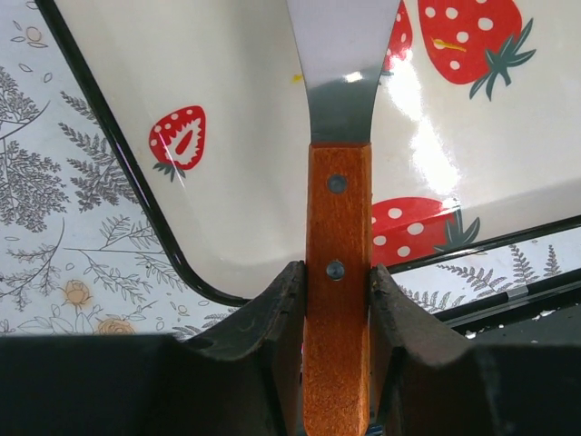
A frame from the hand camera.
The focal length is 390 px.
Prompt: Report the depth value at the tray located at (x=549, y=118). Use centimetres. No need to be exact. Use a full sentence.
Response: Measured from the camera, the tray located at (x=549, y=118) is 21 centimetres away.

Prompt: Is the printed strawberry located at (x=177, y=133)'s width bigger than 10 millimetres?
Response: Yes.

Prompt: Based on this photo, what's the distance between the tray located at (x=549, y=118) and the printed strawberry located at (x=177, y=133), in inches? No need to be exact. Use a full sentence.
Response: The distance from the tray located at (x=549, y=118) to the printed strawberry located at (x=177, y=133) is 8 inches.

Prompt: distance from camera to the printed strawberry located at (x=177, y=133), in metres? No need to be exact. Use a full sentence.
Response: The printed strawberry located at (x=177, y=133) is at a depth of 0.22 metres.

